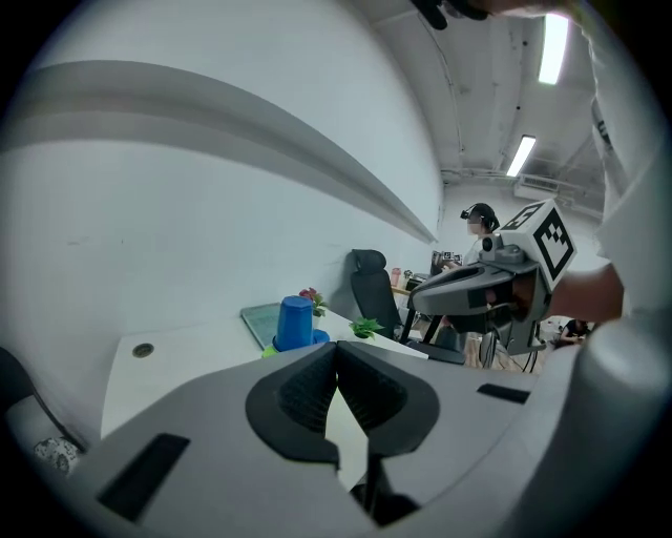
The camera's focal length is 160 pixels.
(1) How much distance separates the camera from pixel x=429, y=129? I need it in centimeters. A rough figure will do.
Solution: 197 cm
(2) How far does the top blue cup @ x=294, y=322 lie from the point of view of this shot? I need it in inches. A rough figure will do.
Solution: 9 in
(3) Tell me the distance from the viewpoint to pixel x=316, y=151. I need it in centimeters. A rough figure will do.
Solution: 62 cm
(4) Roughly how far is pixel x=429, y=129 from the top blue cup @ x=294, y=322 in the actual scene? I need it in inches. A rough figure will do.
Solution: 135 in
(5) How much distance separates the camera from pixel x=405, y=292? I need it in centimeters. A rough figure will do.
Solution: 137 cm
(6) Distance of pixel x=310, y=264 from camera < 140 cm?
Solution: Yes
